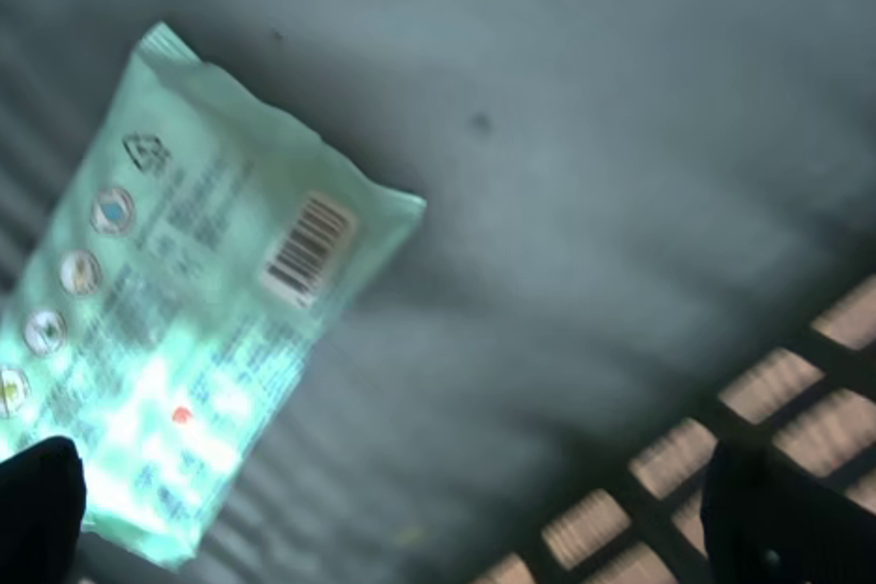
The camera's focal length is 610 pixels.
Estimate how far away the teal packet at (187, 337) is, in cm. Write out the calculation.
Physical size: about 8.1 cm
Edge pixels: (42, 240), (282, 402)
Size in pixels = sqrt((282 - 42)^2 + (402 - 240)^2) = 290 px
Depth = focal length * physical size / size in pixels = 610 * 8.1 / 290 = 17.0 cm
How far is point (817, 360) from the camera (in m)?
0.190
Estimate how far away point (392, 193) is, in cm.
17.8
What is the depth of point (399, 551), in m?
0.207
